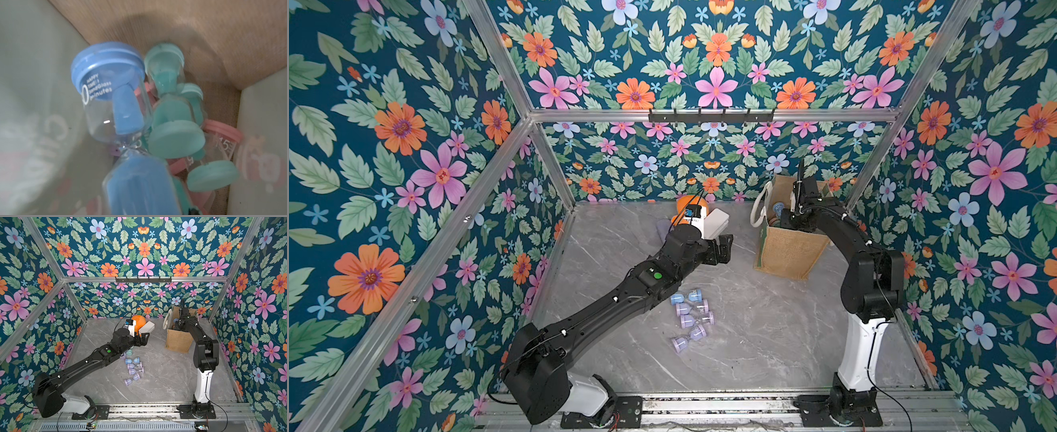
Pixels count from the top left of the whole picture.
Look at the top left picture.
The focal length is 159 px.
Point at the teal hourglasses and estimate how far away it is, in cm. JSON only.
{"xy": [174, 127], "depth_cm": 11.1}
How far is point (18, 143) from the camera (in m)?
0.092
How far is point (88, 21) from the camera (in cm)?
10.4
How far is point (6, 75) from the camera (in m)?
0.077
